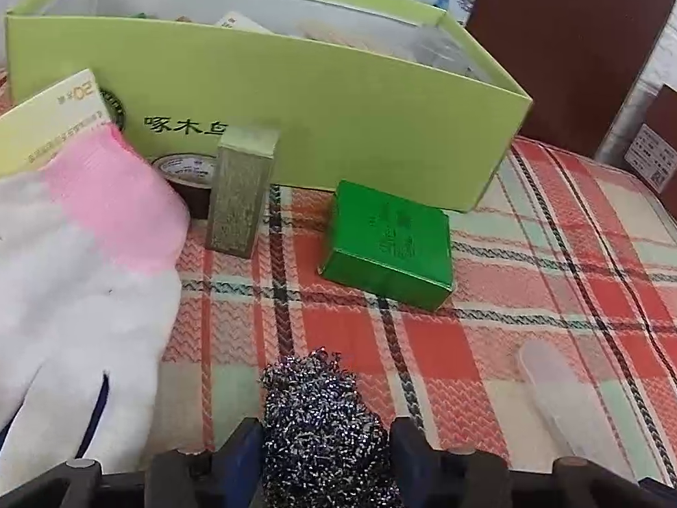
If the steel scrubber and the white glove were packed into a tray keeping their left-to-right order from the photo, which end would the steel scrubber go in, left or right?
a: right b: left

a

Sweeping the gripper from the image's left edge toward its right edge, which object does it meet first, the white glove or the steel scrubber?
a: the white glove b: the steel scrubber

a

